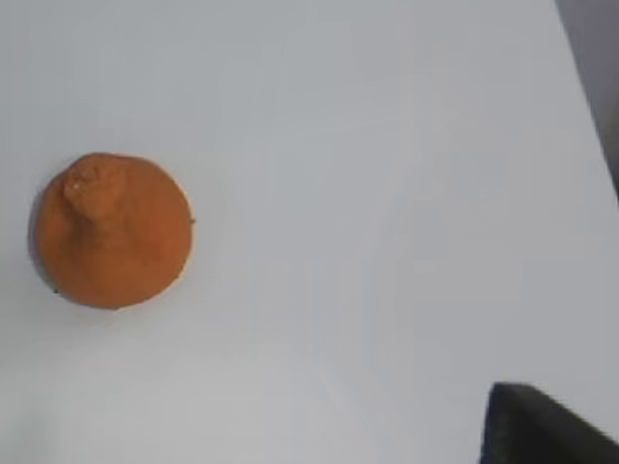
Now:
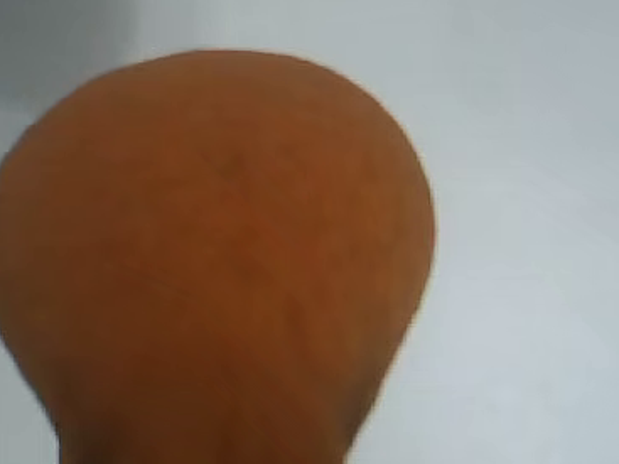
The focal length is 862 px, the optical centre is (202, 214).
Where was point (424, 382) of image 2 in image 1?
[259, 176]
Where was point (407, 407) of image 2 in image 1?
[248, 194]
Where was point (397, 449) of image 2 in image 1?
[242, 225]
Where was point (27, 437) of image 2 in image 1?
out of view
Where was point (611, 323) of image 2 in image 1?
[385, 130]
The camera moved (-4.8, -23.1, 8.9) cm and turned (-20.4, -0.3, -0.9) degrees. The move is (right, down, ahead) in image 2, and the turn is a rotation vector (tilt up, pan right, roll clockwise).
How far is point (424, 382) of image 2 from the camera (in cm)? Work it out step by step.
In image 1: (259, 176)
Lens distortion: small
Without the rotation = (259, 176) rotated by (20.4, 0.3, 0.9) degrees = (272, -150)
Disparity in y = -150 - 382 = -532 px
Pixels from centre = -150 - 214 = -364 px
Depth = (focal length · move down - pixels from centre · move ahead) / disparity = (862 · (-23.1) - (-364) · 8.9) / (-532) = (-19912.2 - (-3239.6)) / (-532) = -16672.6 / (-532) = 31.3 cm
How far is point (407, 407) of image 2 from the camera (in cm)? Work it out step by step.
In image 1: (248, 194)
Lens distortion: small
Without the rotation = (248, 194) rotated by (20.4, 0.3, 0.9) degrees = (259, -129)
Disparity in y = -129 - 407 = -536 px
Pixels from centre = -129 - 214 = -343 px
Depth = (focal length · move down - pixels from centre · move ahead) / disparity = (862 · (-23.1) - (-343) · 8.9) / (-536) = (-19912.2 - (-3052.7)) / (-536) = -16859.5 / (-536) = 31.5 cm
